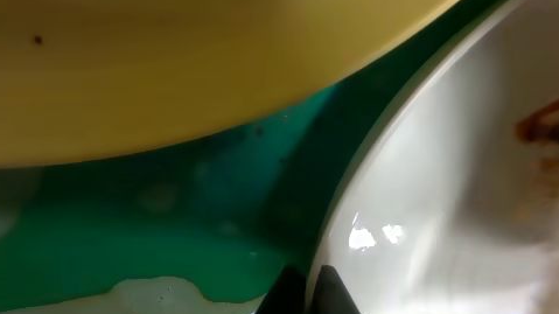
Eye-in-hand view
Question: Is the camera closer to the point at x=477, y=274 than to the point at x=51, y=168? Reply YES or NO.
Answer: NO

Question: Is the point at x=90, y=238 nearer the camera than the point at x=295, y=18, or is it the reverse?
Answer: point at x=295, y=18

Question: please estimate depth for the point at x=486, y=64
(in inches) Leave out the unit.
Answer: 3.4

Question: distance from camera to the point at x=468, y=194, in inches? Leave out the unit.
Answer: 4.1

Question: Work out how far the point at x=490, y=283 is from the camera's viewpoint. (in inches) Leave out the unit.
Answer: 4.7

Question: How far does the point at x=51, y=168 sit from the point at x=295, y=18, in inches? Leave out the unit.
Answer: 2.3

